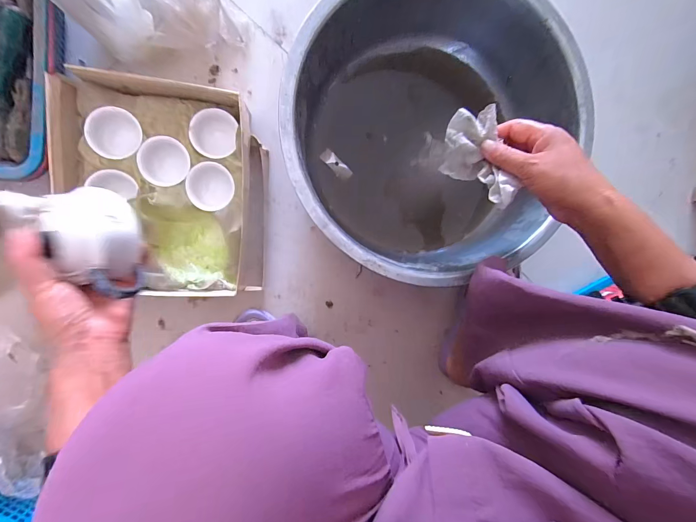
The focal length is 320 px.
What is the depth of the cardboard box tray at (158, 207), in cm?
43.3
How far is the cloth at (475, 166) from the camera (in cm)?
35.2
